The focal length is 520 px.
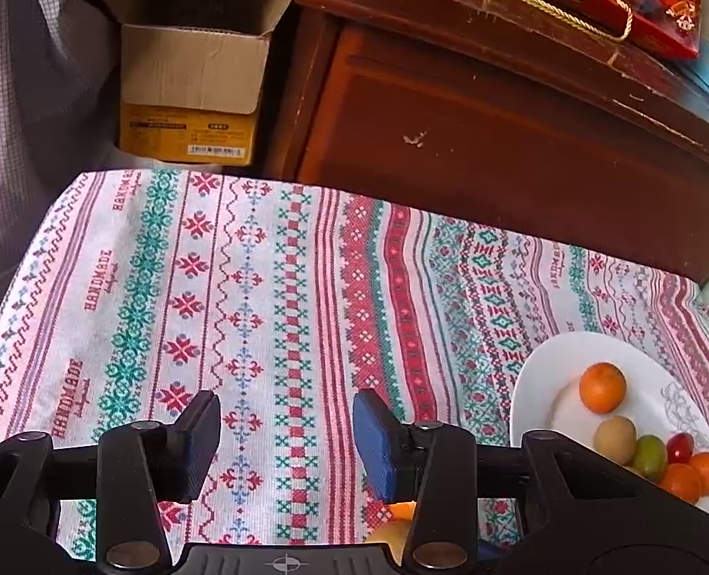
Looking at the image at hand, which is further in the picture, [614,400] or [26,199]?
[26,199]

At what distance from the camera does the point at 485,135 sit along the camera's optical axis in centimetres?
32.8

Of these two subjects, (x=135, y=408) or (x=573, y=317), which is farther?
(x=573, y=317)

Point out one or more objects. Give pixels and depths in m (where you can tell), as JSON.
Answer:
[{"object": "brown wooden cabinet", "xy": [498, 144], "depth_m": 0.334}, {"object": "plate", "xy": [547, 389], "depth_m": 0.298}, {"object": "loose fruits", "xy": [396, 526]}]

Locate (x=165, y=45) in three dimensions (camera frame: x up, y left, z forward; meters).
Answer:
(0.202, 0.152, 0.380)

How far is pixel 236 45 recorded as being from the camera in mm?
391

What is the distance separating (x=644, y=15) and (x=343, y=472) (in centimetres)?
53.2

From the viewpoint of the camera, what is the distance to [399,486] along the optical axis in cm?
10.4

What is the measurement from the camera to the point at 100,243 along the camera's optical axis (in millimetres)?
267

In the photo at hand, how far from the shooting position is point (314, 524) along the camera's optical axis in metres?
0.21

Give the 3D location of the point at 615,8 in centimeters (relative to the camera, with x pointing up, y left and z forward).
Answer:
(27.7, -27.4, 42.9)

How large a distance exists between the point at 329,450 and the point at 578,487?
16.5 cm

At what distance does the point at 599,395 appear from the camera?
29.6 centimetres

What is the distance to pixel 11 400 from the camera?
194mm

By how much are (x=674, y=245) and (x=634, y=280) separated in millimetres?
57

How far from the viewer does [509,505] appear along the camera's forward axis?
24.6 centimetres

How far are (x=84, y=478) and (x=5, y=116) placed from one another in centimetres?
34.4
